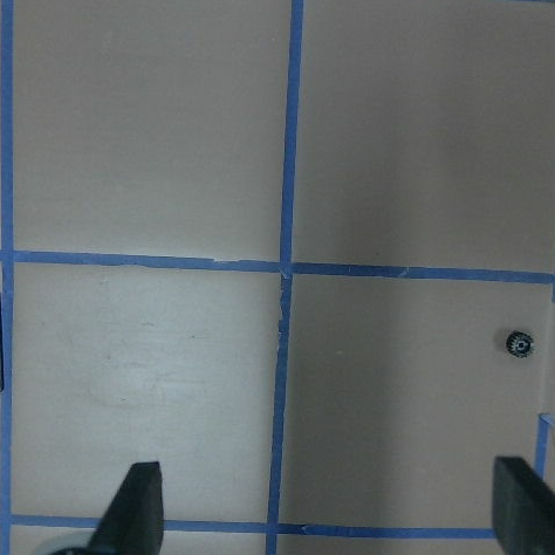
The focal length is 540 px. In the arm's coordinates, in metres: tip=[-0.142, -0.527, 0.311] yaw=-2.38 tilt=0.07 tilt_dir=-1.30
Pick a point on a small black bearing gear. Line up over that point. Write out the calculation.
Small black bearing gear: at (519, 343)
Spot straight below the gripper: (287, 323)
Offset right in the picture: about 0.204 m
Offset up in the picture: about -0.023 m
Picture right, in the arm's axes = (cos(yaw), sin(yaw)) = (cos(-2.38), sin(-2.38)) = (-0.724, -0.690)
Picture up, in the arm's axes = (-sin(yaw), cos(yaw)) = (0.690, -0.724)
Move = offset right * picture right + offset up * picture up = 0.204 * (-0.724, -0.690) + (-0.023) * (0.690, -0.724) = (-0.164, -0.124) m
Target = tip + move = (-0.142, -0.527) + (-0.164, -0.124) = (-0.306, -0.651) m
Distance to move = sqrt((-0.164)^2 + (-0.124)^2) = 0.206 m
Lined up before moving (within 0.02 m)? 0.206 >= 0.02, so no
